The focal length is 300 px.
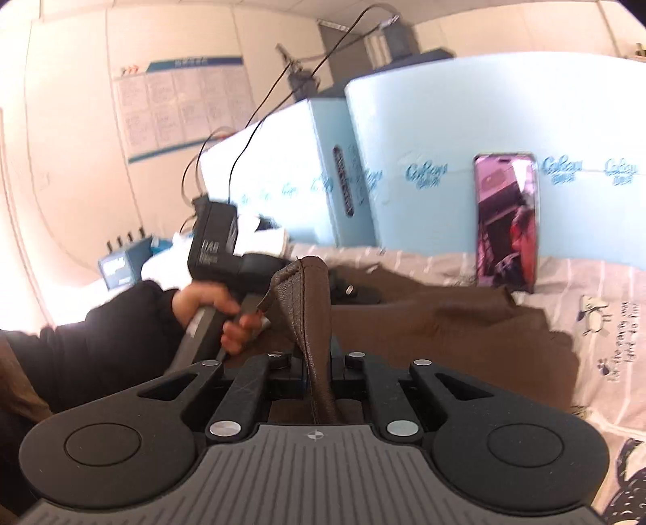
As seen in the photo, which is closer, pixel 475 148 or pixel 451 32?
pixel 475 148

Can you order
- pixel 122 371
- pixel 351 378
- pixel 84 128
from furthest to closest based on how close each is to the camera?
1. pixel 84 128
2. pixel 122 371
3. pixel 351 378

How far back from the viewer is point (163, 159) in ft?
6.244

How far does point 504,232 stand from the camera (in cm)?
28.6

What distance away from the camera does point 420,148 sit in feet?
1.098

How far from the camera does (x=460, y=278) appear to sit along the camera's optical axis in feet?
1.078

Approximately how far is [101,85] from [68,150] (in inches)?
20.94

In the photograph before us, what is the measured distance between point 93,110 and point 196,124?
0.840 meters

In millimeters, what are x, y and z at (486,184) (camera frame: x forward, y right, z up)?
(291, 197, 96)

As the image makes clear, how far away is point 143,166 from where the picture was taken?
1806 millimetres

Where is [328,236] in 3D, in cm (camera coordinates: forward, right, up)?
(49.8, 2.8, 5.5)

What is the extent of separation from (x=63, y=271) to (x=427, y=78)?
214.1 centimetres

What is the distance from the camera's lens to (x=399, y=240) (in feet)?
1.318

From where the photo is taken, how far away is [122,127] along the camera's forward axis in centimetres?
164.2

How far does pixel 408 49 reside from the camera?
336 millimetres

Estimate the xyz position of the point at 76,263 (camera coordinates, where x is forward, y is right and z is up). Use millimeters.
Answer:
(1549, -1547, 42)

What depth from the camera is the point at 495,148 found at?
0.922 feet

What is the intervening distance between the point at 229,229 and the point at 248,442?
0.232 meters

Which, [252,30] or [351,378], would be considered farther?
[252,30]

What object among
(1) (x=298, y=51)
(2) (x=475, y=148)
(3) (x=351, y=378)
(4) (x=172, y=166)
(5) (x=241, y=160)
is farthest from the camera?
(1) (x=298, y=51)

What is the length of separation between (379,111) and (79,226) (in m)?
2.011

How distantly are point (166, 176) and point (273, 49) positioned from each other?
1.681 m

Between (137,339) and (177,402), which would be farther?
(137,339)
